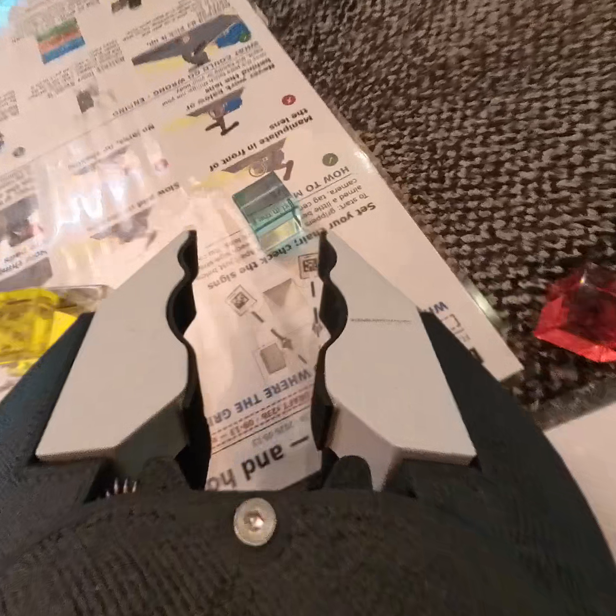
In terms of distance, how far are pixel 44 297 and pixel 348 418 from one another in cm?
12.2

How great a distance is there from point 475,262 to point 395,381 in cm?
12.2

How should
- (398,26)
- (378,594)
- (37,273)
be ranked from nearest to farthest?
1. (378,594)
2. (37,273)
3. (398,26)

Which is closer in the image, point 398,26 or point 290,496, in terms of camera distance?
point 290,496

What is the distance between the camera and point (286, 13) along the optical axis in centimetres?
23.6

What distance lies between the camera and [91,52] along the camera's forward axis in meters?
0.240

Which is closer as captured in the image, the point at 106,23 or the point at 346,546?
the point at 346,546

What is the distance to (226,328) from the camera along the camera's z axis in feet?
0.582

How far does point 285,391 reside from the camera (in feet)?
0.553

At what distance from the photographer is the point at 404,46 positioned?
0.219m

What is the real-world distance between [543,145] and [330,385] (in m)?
0.188

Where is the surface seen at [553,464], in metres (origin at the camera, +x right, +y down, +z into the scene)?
(0.039, 0.025, 0.070)

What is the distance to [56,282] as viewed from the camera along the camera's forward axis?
18.9 cm

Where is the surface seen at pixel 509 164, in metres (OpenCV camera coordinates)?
(0.098, -0.073, 0.192)

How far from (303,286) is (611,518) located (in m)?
0.137

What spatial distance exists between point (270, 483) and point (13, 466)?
11.5 centimetres

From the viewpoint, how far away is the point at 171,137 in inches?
8.35

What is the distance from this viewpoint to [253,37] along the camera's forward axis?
0.230 m

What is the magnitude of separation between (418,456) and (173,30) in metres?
0.310

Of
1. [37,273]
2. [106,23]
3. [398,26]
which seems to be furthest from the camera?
[106,23]

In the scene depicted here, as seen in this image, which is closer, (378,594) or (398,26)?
(378,594)

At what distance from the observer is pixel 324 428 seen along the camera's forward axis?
8.0cm

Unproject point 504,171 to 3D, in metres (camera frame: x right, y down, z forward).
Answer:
(0.095, -0.069, 0.191)
